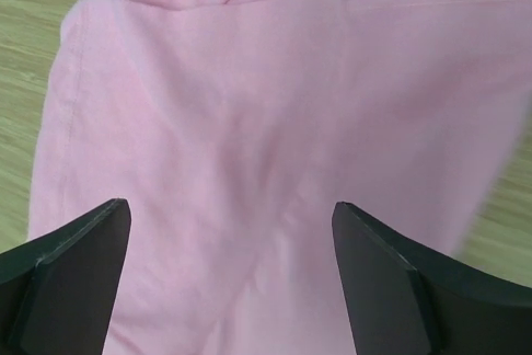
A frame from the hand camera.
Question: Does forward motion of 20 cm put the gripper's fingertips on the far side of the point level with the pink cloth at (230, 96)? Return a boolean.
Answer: true

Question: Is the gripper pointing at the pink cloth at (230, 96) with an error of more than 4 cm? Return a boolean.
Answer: false

